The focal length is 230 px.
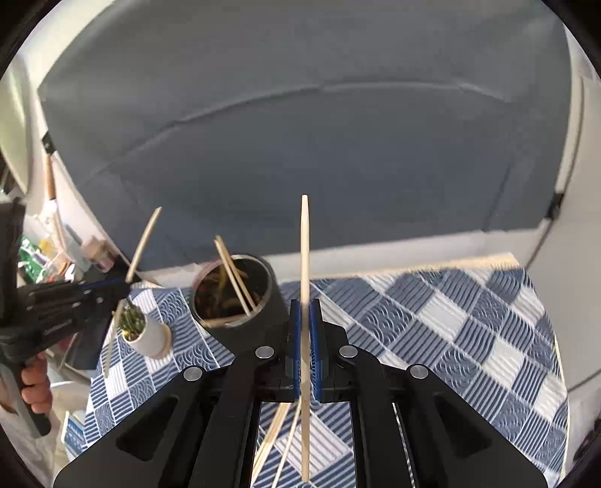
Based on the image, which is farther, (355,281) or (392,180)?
(355,281)

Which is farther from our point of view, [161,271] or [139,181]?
[161,271]

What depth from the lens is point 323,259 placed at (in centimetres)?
48.3

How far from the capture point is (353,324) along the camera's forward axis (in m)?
0.356

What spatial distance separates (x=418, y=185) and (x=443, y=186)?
2.14 inches

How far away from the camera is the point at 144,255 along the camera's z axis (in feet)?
1.653

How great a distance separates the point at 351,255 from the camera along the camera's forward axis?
0.472 metres

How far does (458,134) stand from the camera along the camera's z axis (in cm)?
27.1

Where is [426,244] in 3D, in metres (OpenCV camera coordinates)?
(0.273, -0.011, 0.446)

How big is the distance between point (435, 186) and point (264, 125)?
0.986ft

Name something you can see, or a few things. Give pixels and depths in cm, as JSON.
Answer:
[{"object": "cup", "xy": [271, 297], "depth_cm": 23.3}, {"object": "cloth", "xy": [451, 338], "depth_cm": 29.4}, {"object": "potted plant", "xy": [145, 330], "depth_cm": 32.3}]

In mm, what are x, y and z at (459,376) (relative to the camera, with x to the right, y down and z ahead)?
(241, 191, 247)

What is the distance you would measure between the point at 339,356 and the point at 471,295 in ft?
1.290

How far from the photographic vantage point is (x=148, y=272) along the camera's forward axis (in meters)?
0.557

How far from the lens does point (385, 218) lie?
40.6 cm

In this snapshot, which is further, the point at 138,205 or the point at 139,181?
the point at 138,205

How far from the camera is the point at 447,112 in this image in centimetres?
24.8

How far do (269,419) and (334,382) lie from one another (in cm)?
28.7
